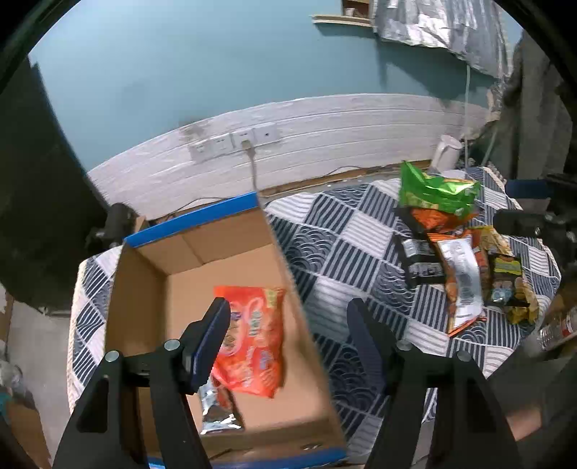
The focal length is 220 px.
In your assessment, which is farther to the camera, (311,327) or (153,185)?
(153,185)

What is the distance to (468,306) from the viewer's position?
218 millimetres

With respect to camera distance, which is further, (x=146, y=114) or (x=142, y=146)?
(x=142, y=146)

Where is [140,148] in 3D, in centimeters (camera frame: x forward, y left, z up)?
(65.1, 55.7, 36.1)

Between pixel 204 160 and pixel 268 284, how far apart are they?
66.4cm

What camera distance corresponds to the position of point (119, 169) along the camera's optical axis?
0.68m

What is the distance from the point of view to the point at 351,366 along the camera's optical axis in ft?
0.76

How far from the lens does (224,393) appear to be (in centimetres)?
21.3

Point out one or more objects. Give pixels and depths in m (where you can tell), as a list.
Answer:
- silver bar [217,410]: 0.193 m
- plastic bottle [554,328]
- cardboard box [145,296]: 0.285 m
- orange snack bag [253,332]: 0.250 m
- checked tablecloth [335,253]: 0.321 m

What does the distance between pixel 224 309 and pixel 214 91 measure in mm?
747

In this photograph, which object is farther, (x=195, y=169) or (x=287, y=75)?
(x=195, y=169)

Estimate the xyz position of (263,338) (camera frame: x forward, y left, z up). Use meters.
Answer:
(0.243, 0.028, -0.112)

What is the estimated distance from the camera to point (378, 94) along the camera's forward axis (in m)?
0.67

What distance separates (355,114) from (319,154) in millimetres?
232

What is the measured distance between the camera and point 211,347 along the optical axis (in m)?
0.08

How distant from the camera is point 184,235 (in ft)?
0.99

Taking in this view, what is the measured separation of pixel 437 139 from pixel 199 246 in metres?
1.21

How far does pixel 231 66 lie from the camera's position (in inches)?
20.49
